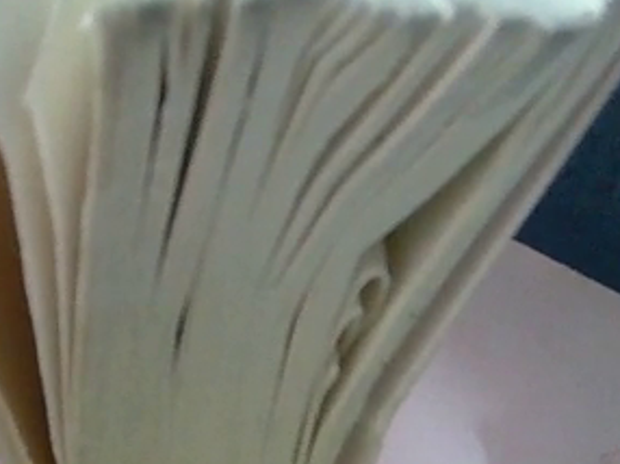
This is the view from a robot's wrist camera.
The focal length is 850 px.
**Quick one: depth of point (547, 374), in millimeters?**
Depth: 305 millimeters.

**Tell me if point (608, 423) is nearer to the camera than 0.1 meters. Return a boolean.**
false

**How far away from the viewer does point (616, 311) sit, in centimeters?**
About 28.7 centimeters.

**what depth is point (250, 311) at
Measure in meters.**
Roughly 0.055 meters from the viewpoint.

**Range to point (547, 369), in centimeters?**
I'd say 30.5 centimeters.

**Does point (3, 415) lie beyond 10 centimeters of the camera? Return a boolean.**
false

